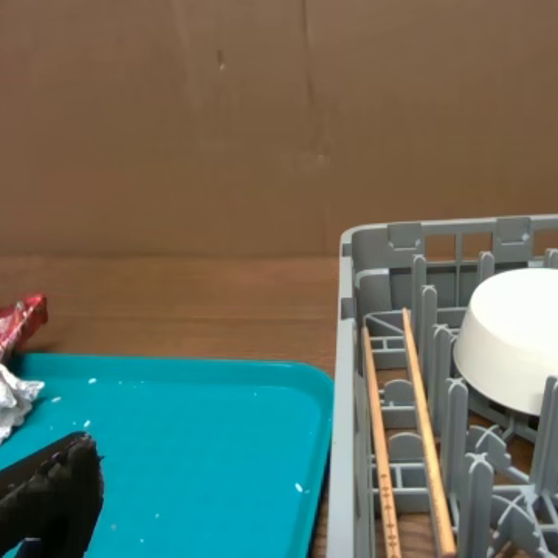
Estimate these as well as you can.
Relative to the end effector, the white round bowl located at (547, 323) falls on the right.
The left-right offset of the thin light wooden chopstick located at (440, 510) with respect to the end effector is 2.0 inches to the right.
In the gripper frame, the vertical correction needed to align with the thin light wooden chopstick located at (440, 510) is 5.5 inches down.
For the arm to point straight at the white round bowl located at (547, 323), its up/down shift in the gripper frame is 3.0 inches down.
